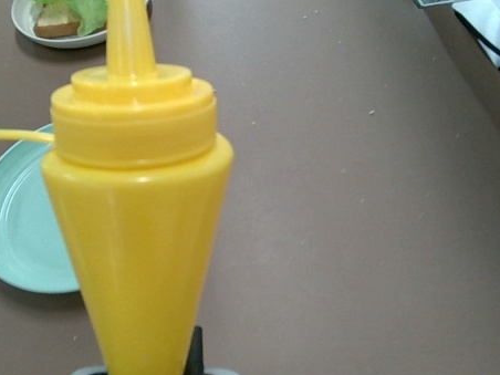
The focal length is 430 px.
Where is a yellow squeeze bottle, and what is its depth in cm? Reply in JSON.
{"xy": [137, 164], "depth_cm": 8.1}
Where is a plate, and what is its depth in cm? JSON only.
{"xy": [19, 243], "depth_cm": 40.1}
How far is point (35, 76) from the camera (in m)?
0.547
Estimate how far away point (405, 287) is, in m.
0.348
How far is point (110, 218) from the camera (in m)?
0.082
